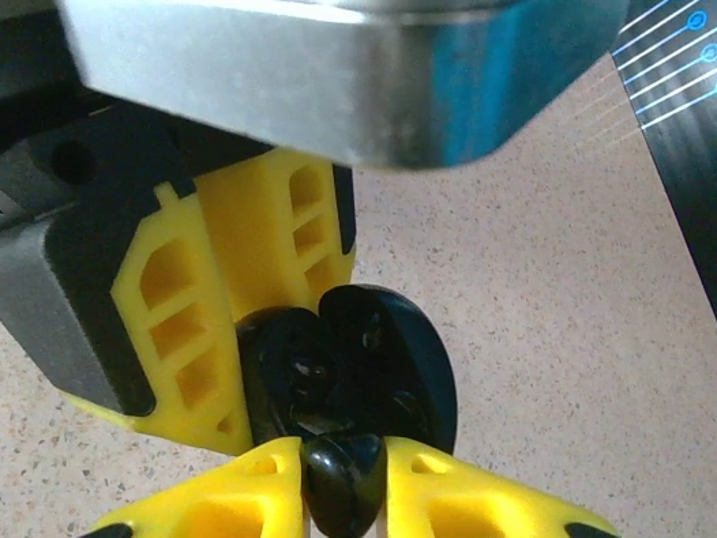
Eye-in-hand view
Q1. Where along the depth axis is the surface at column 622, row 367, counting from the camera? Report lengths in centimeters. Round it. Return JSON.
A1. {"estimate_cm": 47}

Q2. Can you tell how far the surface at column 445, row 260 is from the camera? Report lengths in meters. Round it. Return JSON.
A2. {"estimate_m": 0.40}

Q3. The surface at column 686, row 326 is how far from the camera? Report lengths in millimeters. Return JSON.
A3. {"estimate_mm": 540}

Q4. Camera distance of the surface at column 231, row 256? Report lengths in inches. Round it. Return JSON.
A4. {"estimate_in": 4}

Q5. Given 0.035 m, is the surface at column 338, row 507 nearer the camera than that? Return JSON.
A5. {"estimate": false}

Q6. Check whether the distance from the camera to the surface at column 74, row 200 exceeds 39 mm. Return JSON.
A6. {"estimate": true}

